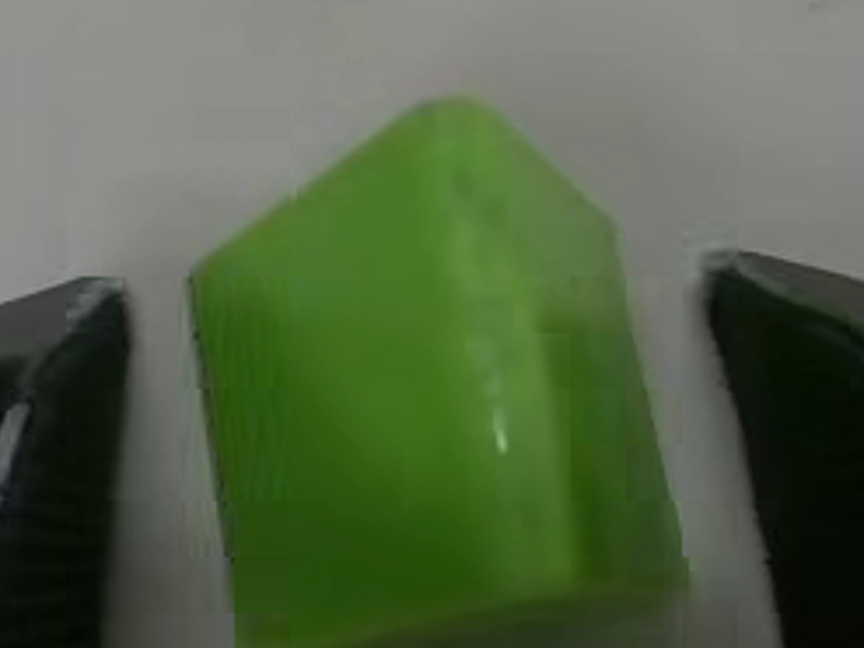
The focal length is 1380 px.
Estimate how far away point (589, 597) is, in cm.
7.5
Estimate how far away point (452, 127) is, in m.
0.086
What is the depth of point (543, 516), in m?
0.074
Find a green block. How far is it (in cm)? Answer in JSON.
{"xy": [425, 397], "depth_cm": 7.9}
